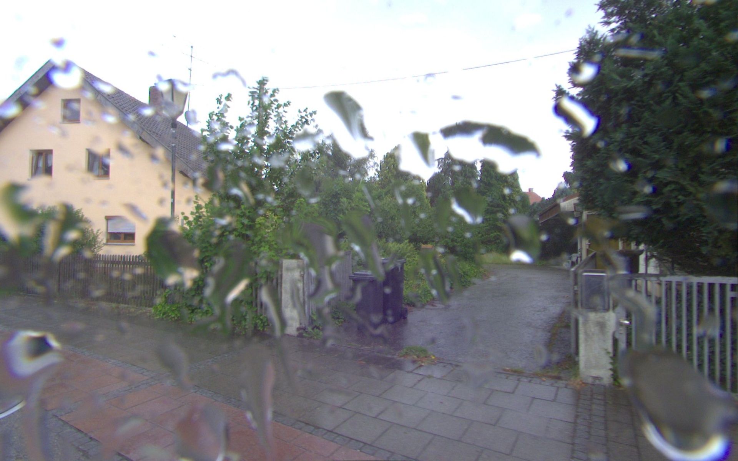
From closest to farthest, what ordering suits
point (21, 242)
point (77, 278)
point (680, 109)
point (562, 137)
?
1. point (680, 109)
2. point (562, 137)
3. point (77, 278)
4. point (21, 242)

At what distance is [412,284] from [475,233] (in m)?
9.38

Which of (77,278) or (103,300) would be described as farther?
(77,278)

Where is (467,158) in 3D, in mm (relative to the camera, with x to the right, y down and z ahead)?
(10399, -8080, 40179)

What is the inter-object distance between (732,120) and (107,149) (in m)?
18.7

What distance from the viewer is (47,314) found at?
716cm

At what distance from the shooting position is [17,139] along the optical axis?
52.3 feet

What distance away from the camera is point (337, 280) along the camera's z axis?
22.1ft

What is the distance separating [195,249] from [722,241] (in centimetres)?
720

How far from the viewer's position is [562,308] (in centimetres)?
686

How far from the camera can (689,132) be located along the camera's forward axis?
346cm

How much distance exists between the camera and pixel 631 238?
5.54 m

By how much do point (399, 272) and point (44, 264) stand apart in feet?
29.4

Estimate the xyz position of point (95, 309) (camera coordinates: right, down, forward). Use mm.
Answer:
(-5665, 1427, 7813)

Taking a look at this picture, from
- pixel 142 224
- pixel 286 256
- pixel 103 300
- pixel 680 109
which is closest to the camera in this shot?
pixel 680 109

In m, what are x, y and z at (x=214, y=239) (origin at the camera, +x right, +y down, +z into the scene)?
(-2.79, 0.04, 6.80)

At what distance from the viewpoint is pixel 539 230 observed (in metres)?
27.2

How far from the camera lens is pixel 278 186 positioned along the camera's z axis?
6639mm

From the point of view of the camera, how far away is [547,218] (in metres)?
23.2

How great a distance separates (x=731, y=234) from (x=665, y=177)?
31.0 inches

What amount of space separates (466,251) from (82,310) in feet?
50.1

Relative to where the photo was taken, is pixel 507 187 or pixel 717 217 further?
pixel 507 187

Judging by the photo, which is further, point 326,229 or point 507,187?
point 507,187
